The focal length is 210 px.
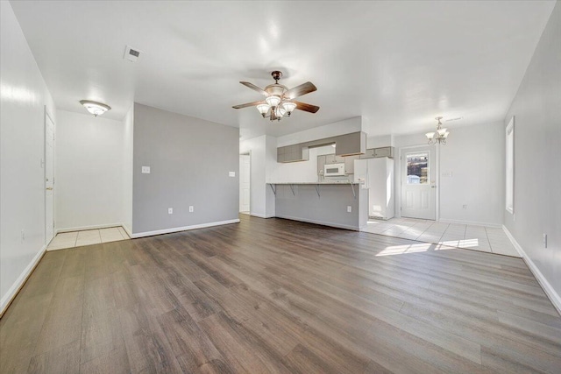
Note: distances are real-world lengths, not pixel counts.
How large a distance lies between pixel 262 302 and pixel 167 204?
3.29 metres

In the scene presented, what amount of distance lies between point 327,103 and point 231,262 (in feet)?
10.1

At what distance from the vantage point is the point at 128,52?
233cm

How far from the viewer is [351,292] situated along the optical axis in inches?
75.9

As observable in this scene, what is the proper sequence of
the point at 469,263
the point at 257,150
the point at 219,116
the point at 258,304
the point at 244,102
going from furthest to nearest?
1. the point at 257,150
2. the point at 219,116
3. the point at 244,102
4. the point at 469,263
5. the point at 258,304

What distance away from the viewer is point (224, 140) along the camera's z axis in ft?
16.8

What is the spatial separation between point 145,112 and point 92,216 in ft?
8.78

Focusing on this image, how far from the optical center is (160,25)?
1947 mm

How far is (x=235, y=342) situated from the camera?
1.31 m

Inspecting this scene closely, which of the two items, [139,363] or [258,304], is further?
[258,304]

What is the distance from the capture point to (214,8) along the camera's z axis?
5.75ft

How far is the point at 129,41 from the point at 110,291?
2.46 meters

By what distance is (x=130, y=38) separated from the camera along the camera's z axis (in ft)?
6.95

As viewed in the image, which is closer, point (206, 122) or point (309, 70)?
point (309, 70)

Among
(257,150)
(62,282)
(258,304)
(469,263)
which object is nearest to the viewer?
(258,304)

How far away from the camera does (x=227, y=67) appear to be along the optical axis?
2.62m

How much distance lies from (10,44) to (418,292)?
13.6 feet

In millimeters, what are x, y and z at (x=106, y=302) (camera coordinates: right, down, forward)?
(-1453, 966, 1773)

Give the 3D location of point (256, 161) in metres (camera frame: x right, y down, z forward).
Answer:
(-0.73, -0.77, 6.44)

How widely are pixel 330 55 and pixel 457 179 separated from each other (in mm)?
5046

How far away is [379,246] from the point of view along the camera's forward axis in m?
3.33

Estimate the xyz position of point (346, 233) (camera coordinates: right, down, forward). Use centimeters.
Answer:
(133, 93, 425)

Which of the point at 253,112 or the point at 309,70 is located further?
the point at 253,112
